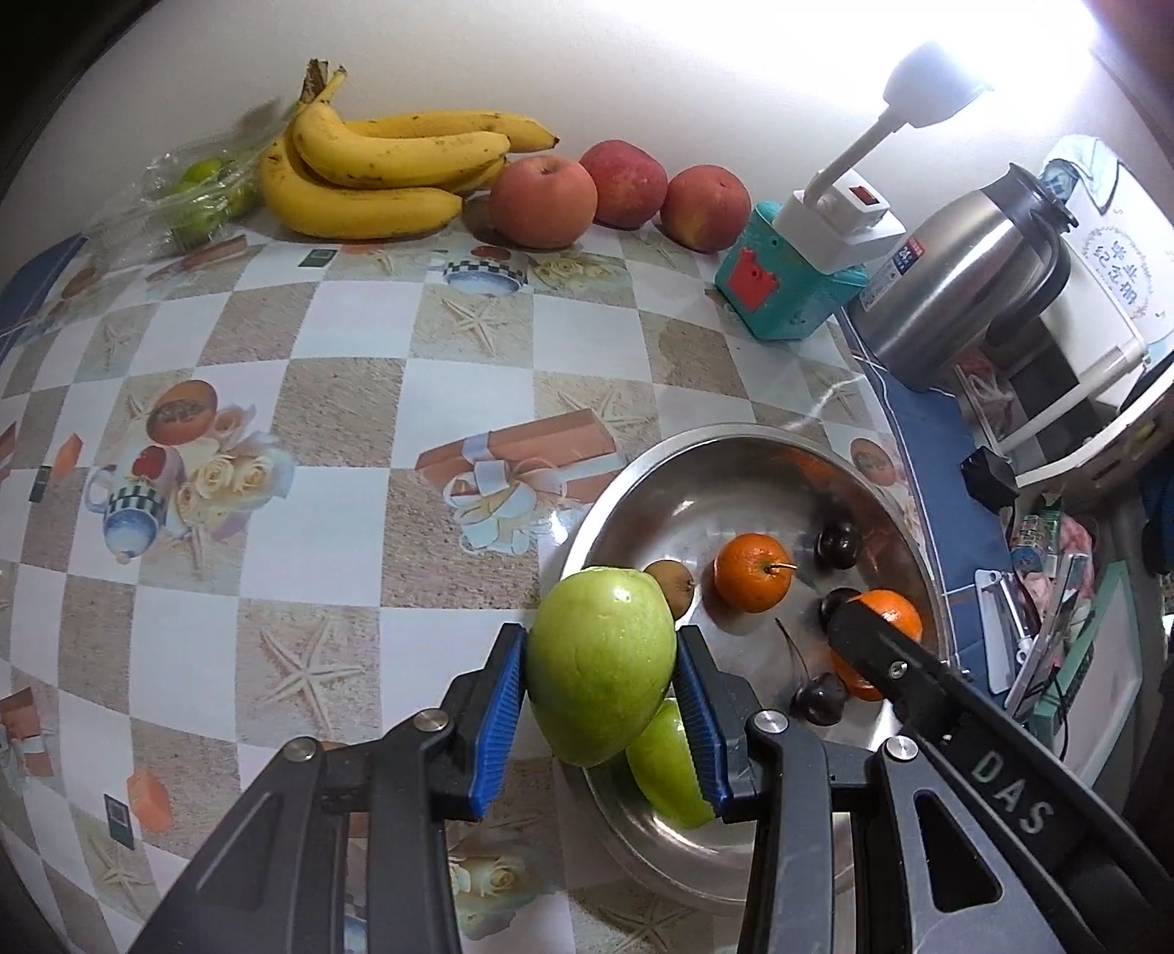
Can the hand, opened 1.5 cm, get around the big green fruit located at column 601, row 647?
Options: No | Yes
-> No
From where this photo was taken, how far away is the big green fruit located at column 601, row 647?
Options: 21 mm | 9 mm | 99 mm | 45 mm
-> 99 mm
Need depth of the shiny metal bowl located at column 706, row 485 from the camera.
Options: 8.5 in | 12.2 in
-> 8.5 in
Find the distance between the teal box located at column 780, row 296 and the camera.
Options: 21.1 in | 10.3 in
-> 10.3 in
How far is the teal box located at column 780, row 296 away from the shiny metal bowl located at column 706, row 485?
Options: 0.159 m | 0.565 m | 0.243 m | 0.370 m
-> 0.159 m
